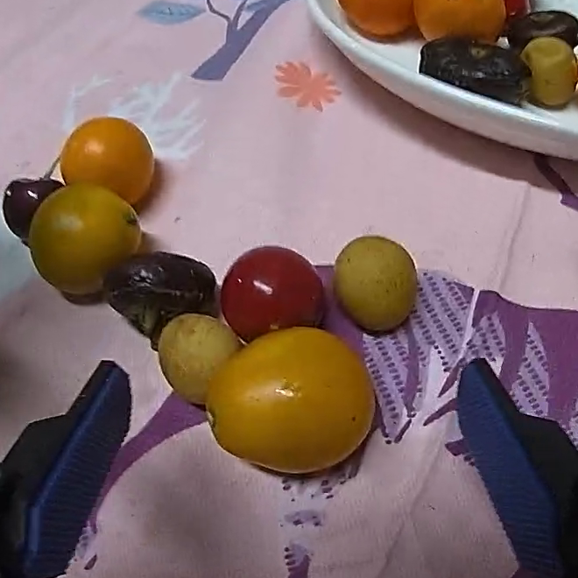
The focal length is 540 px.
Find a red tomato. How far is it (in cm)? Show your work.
Position in the image: (272, 291)
Endpoints: (219, 302), (320, 279)
Size in pixels = sqrt((320 - 219)**2 + (302 - 279)**2) = 104 px
Real size ~ 2.9 cm
Distance from the camera = focal length * real size / size in pixels = 540 * 2.9 / 104 = 15.1 cm
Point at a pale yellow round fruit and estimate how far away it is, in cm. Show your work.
Position in the image: (375, 282)
Endpoints: (374, 235), (374, 334)
Size in pixels = 334 - 235 = 99 px
Real size ~ 2.9 cm
Distance from the camera = focal length * real size / size in pixels = 540 * 2.9 / 99 = 15.8 cm
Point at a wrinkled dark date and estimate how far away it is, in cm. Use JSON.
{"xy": [158, 286], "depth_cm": 14.7}
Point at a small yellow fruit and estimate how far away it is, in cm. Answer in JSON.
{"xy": [198, 346], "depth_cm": 14.1}
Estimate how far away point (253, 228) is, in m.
0.192
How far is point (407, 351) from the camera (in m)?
0.155
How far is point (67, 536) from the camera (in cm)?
7.2
